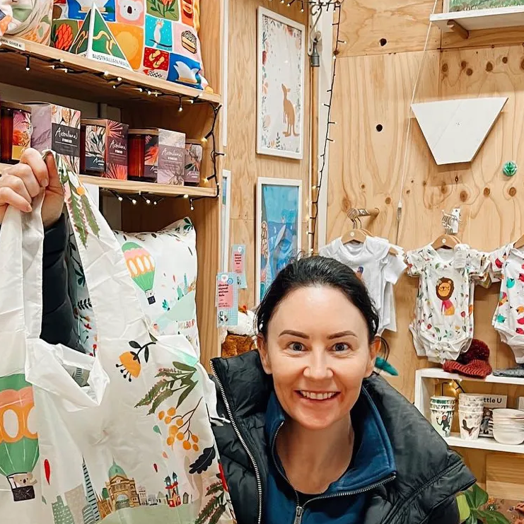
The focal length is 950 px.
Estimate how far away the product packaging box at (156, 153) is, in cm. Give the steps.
Endpoints: (127, 155), (185, 155)
Actual size ~ 14.1 cm
Size in pixels = 185 - 127 = 58 px
Depth = focal length * actual size / size in pixels = 950 * 14.1 / 58 = 230.9 cm
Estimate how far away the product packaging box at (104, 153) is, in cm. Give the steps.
Endpoints: (104, 119), (104, 177)
Actual size ~ 13.5 cm
Size in pixels = 177 - 119 = 58 px
Depth = focal length * actual size / size in pixels = 950 * 13.5 / 58 = 221.1 cm
